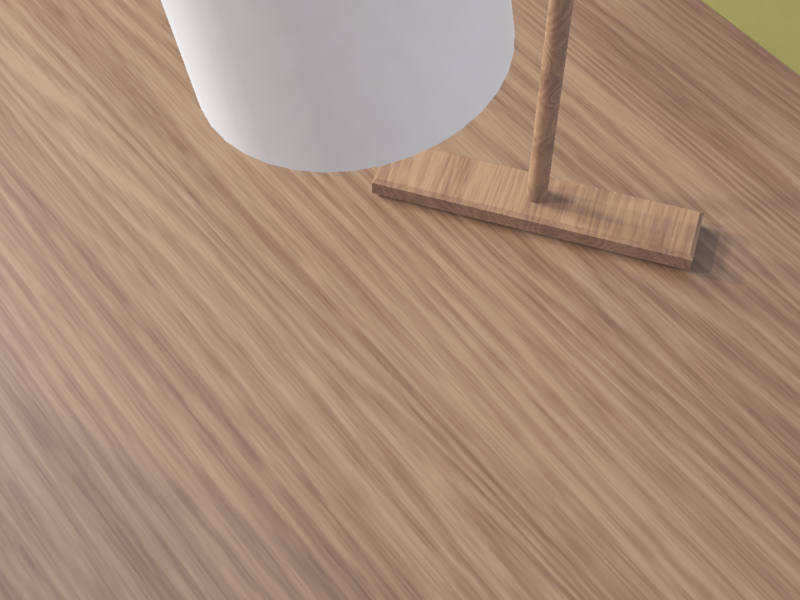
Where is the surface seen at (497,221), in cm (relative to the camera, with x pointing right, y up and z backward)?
(4.8, 3.8, -65.3)

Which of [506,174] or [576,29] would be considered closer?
[506,174]

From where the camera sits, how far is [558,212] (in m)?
0.645

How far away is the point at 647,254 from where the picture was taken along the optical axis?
0.638m

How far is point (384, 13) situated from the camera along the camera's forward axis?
11.15 inches

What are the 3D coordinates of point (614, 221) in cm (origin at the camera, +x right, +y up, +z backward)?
(10.3, 3.8, -64.2)

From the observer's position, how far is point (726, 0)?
2.089 meters

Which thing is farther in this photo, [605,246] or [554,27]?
[605,246]

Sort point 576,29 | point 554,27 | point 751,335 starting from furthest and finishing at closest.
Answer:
point 576,29
point 751,335
point 554,27

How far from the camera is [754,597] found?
547 mm

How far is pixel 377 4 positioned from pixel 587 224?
37.4cm

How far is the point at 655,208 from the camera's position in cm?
64.6

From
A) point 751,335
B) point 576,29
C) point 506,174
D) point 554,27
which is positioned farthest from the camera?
point 576,29

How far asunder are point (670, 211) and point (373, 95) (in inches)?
14.63

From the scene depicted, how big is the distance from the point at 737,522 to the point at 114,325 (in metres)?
0.295

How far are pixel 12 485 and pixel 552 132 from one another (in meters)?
0.286

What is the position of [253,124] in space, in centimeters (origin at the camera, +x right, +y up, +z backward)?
(-3.4, 4.1, -31.3)

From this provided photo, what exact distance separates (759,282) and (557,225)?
0.100 meters

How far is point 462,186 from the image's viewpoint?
655 millimetres

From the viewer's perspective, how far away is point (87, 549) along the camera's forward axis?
0.560 m

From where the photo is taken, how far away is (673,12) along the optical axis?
740mm

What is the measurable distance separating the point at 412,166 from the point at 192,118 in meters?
0.123
